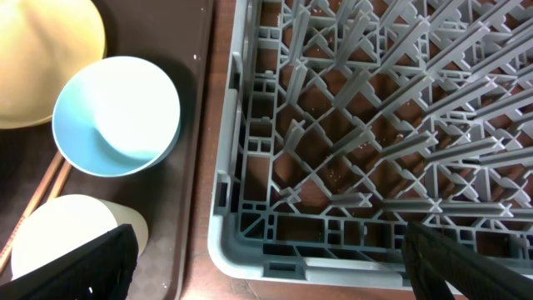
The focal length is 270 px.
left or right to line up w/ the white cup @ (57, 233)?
left
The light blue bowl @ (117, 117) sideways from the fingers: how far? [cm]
16.0 cm left
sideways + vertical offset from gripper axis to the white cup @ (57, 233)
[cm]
15.0 cm left; 6.5 cm down
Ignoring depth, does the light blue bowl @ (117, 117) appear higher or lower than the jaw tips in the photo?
higher
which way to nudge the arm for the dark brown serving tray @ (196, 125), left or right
left
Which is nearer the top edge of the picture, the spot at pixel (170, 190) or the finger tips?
the spot at pixel (170, 190)
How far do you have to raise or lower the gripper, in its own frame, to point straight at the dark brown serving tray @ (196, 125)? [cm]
2.9 cm down
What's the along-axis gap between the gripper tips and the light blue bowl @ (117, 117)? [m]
about 0.205 m
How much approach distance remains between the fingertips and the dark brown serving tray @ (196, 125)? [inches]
about 8.3 in
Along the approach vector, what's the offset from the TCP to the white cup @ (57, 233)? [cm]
about 7.8 cm
